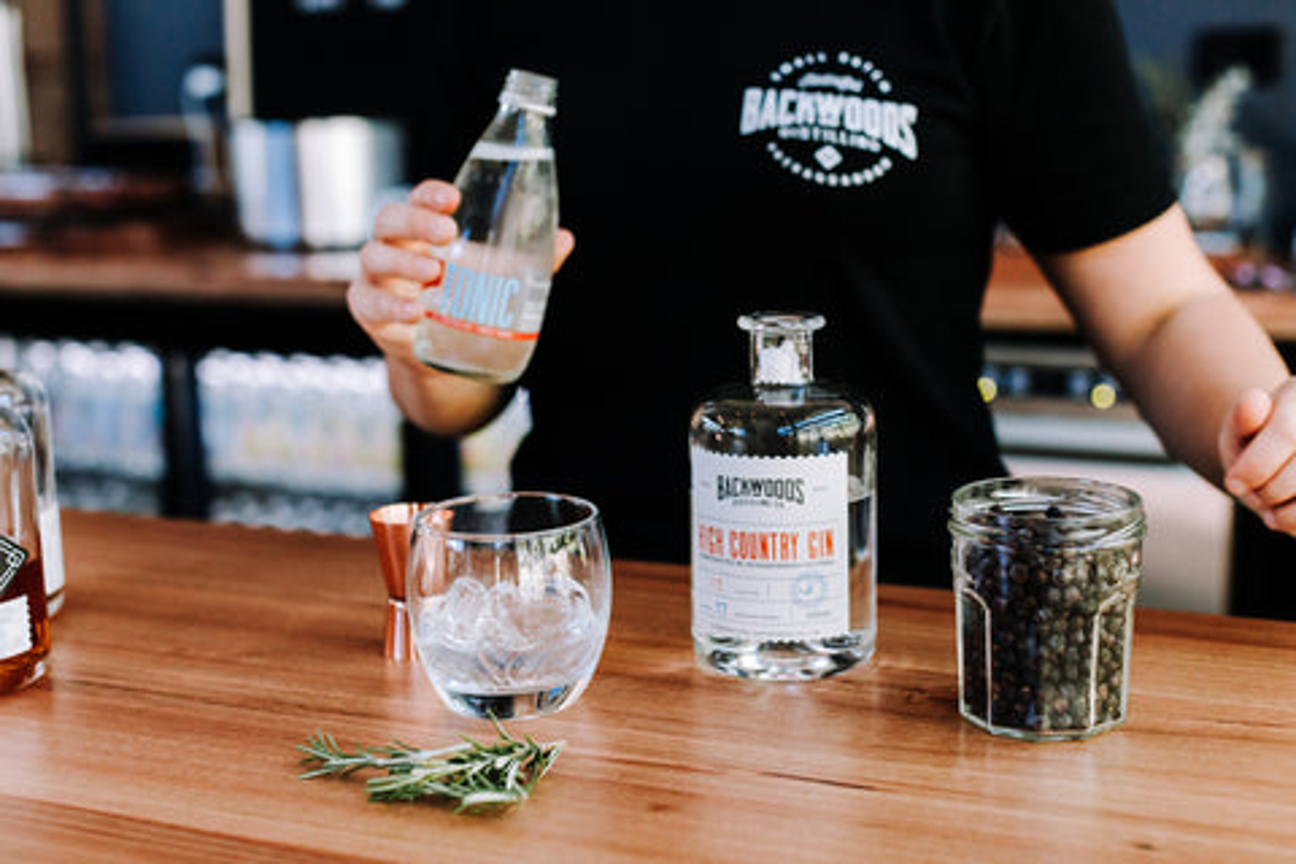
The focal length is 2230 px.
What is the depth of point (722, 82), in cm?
145.9
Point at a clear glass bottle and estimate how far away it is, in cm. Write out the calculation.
Pixel: (784, 517)
Opposite edges: (781, 314), (784, 679)
Apparent size = √((784 − 781)² + (679 − 314)²) = 365 px
Real size ≈ 18.4 cm
Depth = focal length × real size ÷ apparent size = 2230 × 18.4 ÷ 365 = 112.4 cm
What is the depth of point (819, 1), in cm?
143.5
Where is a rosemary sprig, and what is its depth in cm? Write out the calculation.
Pixel: (441, 768)
Opposite edges: (303, 762), (546, 770)
Apparent size = √((546 − 303)² + (770 − 762)²) = 243 px
Real size ≈ 11.2 cm
Depth = focal length × real size ÷ apparent size = 2230 × 11.2 ÷ 243 = 102.8 cm
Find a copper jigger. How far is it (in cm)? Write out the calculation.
Pixel: (395, 571)
Opposite edges: (392, 506), (398, 657)
Apparent size = √((398 − 392)² + (657 − 506)²) = 151 px
Real size ≈ 8.0 cm
Depth = focal length × real size ÷ apparent size = 2230 × 8.0 ÷ 151 = 118.1 cm
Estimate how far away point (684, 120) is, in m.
1.47
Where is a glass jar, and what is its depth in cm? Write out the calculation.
Pixel: (1046, 603)
Opposite edges: (1043, 738), (1048, 479)
Apparent size = √((1048 − 1043)² + (738 − 479)²) = 259 px
Real size ≈ 12.3 cm
Depth = focal length × real size ÷ apparent size = 2230 × 12.3 ÷ 259 = 105.9 cm
